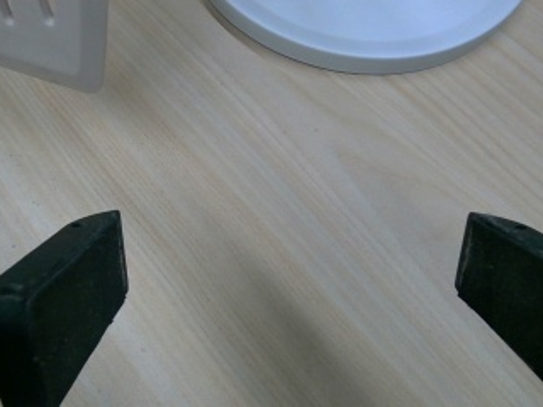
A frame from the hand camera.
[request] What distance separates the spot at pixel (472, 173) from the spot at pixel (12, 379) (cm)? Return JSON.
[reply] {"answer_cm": 19.4}
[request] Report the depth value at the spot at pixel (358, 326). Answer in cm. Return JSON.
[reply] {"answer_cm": 15.9}
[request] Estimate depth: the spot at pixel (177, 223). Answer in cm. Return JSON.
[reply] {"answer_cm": 16.7}
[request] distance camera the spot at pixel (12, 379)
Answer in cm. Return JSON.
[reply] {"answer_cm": 6.0}
